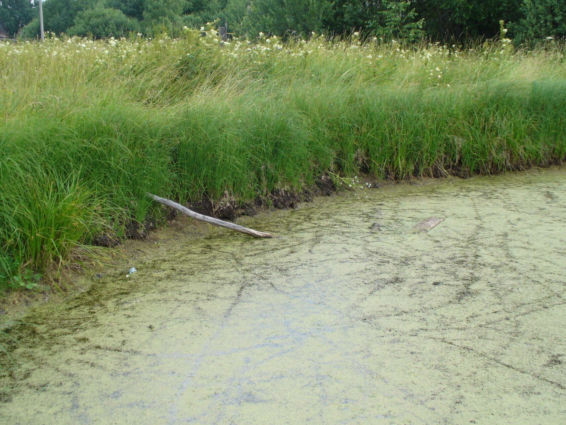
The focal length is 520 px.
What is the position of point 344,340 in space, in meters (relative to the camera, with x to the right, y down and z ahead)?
(0.21, 0.43, 1.77)

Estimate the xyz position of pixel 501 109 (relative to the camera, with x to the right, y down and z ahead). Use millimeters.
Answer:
(1903, -892, 4436)

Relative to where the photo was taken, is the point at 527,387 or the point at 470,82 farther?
the point at 470,82

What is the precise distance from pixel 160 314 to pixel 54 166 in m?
1.01

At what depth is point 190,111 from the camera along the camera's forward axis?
3.27 metres

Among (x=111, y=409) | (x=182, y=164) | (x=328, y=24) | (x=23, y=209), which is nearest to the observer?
(x=111, y=409)

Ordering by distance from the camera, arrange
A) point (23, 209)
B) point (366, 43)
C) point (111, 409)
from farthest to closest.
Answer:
point (366, 43) → point (23, 209) → point (111, 409)

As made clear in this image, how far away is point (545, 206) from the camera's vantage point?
3.35 m

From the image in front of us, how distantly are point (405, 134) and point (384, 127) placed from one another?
194mm

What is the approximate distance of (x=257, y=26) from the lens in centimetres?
1259

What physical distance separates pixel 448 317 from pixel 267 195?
1.81 metres

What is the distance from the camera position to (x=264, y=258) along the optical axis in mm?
2579

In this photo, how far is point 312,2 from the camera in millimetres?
12058

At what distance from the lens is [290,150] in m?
3.58

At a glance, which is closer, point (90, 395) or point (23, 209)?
point (90, 395)

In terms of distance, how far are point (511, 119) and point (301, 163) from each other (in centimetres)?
200

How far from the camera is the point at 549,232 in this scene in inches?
112

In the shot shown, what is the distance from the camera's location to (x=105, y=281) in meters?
2.36

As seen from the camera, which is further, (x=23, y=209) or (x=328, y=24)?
(x=328, y=24)

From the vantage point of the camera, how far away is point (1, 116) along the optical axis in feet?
9.32

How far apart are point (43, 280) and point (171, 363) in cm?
93

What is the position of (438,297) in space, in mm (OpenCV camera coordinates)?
(634, 344, 2087)

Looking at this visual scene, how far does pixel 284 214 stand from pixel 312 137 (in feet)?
2.35
